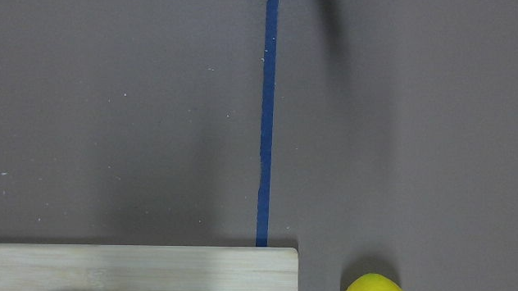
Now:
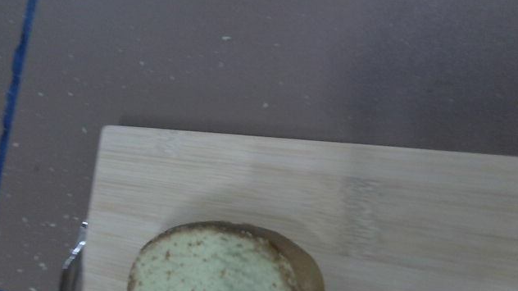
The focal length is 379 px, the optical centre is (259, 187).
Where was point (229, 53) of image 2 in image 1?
[7, 184]
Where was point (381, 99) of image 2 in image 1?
[107, 215]
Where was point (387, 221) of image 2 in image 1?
[112, 290]
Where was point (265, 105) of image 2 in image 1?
[38, 220]
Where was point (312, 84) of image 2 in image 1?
[66, 206]
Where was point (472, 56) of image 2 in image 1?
[152, 189]
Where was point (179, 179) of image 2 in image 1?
out of view
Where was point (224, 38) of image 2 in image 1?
[2, 173]
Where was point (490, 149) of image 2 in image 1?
[165, 242]
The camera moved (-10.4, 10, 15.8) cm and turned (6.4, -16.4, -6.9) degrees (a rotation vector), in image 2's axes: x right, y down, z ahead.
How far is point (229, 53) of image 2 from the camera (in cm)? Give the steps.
In image 1: (7, 184)
Lens distortion: small
With the camera's turn undone = (7, 184) rotated by (-6.4, 16.4, 6.9) degrees = (141, 204)
Parallax in y = 204 - 53 = 151 px
Pixels from centre = 204 - 187 = 17 px
Depth = (focal length × move down - pixels from centre × move ahead) / parallax = (379 × 10 - 17 × 15.8) / 151 = (3790 - 268.6) / 151 = 3521.4 / 151 = 23.3 cm
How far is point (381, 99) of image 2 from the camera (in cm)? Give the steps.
In image 1: (107, 215)
Lens distortion: small
With the camera's turn undone = (107, 215) rotated by (-6.4, 16.4, 6.9) degrees = (217, 244)
Parallax in x = 217 - 381 = -164 px
Pixels from centre = 217 - 259 = -42 px
Depth = (focal length × move right - pixels from centre × move ahead) / parallax = (379 × (-10.4) - (-42) × 15.8) / (-164) = (-3941.6 - (-663.6)) / (-164) = -3278 / (-164) = 20.0 cm
